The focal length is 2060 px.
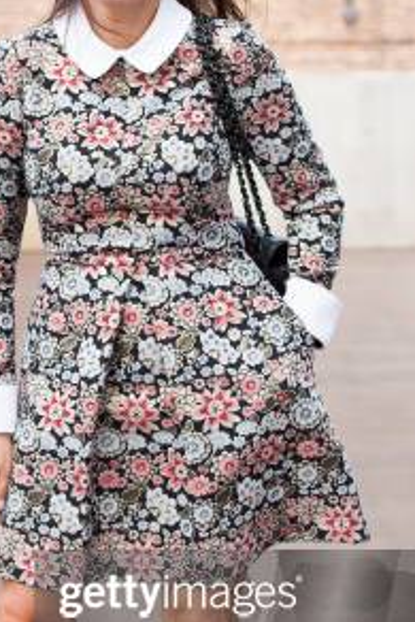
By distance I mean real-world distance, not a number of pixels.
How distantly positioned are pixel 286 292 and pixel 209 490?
384mm

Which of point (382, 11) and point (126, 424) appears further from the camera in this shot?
point (382, 11)

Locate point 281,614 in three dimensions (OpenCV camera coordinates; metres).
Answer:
(0.22, 0.87, 5.91)

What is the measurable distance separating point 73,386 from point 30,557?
289 millimetres

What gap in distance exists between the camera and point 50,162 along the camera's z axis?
336cm

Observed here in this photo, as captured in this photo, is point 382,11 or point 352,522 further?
point 382,11

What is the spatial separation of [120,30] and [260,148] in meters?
0.32

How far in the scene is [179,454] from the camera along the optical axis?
11.1ft

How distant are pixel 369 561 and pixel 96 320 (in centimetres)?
313

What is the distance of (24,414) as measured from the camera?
3425 millimetres

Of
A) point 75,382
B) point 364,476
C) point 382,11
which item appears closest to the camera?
point 75,382

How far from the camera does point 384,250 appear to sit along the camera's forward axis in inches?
613

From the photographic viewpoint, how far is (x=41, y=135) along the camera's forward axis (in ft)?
11.0

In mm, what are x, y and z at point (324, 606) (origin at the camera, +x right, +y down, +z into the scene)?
(326, 821, 5713)

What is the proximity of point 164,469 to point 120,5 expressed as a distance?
0.76m

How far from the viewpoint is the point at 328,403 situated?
9.10 metres

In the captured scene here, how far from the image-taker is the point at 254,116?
349 centimetres

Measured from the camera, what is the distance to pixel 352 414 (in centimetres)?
879

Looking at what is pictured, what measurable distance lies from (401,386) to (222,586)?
6.15m

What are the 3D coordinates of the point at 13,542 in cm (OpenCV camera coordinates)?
(-32, 38, 338)

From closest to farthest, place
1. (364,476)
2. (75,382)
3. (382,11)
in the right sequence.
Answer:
(75,382) → (364,476) → (382,11)

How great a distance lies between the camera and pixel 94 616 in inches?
200
